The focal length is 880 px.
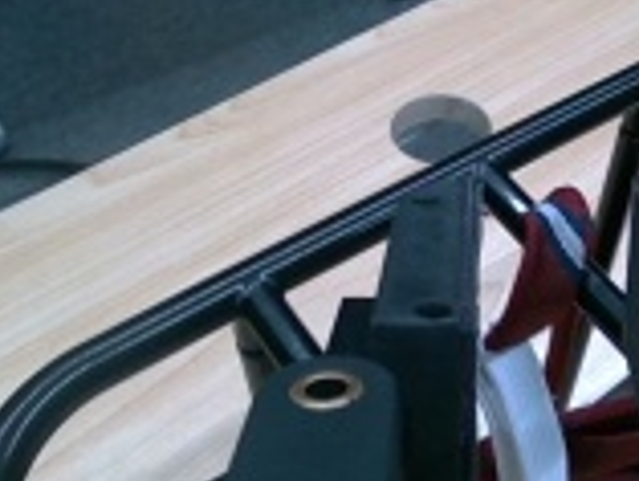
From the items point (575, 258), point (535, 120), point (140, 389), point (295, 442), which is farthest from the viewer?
point (140, 389)

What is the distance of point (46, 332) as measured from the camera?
373 mm

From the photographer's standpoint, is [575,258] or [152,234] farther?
[152,234]

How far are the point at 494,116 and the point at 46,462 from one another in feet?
0.815

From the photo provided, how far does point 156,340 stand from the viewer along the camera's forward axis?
0.135 meters

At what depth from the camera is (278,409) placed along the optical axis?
0.229ft

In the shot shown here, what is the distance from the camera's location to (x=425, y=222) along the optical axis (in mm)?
97

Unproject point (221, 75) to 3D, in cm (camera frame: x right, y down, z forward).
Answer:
(-14.7, -26.0, 141.5)

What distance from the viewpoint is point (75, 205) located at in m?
0.415

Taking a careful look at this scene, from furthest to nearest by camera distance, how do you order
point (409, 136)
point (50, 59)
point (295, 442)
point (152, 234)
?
point (50, 59) > point (409, 136) > point (152, 234) > point (295, 442)

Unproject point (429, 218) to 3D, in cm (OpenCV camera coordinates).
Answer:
(1.3, -0.3, 10.0)

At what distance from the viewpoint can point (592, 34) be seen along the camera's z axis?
1.522ft

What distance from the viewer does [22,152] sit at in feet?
4.412

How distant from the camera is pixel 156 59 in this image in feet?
4.780

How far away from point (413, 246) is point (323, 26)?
1.433 metres

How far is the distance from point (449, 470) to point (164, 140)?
1.224ft

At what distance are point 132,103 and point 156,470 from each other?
1121 millimetres

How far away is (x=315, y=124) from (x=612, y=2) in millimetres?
191

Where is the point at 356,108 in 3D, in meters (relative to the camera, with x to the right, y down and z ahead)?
(0.019, -0.066, 0.442)

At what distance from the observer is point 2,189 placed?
1301mm

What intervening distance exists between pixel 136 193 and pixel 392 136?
0.397 feet

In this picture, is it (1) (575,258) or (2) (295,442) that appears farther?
(1) (575,258)

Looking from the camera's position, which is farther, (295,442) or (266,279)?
(266,279)
